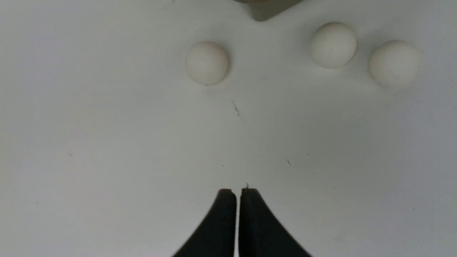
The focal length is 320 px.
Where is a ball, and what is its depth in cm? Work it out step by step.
Position in the image: (207, 60)
Opposite edges: (207, 41), (207, 85)
Size in the image = 85 - 41 = 44 px
Real size ≈ 3.9 cm
Distance = focal length · real size / size in the image = 320 · 3.9 / 44 = 28.4 cm
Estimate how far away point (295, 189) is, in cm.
28.5
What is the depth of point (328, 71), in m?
0.307
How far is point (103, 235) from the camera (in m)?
0.295
